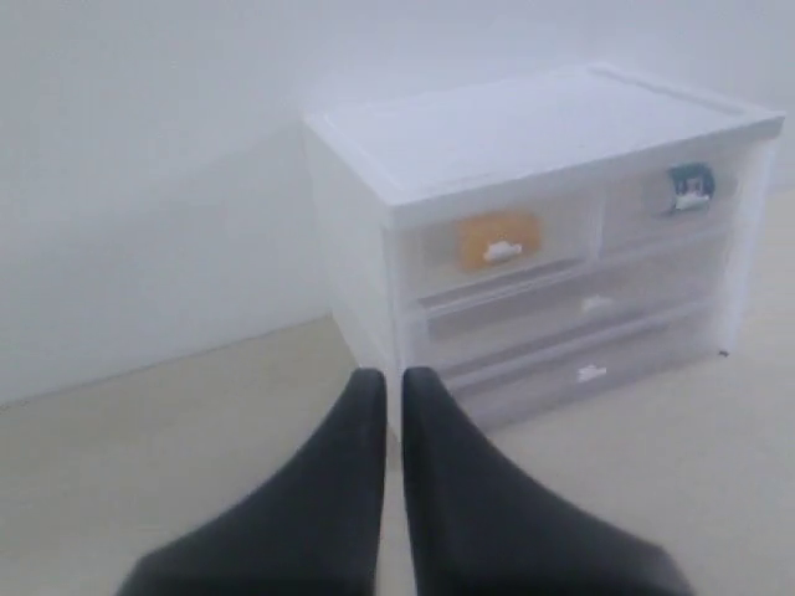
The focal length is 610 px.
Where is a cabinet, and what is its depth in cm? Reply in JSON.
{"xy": [547, 124], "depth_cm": 51.6}
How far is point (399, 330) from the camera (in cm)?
46.9
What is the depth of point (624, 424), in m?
0.536
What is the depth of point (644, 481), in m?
0.484
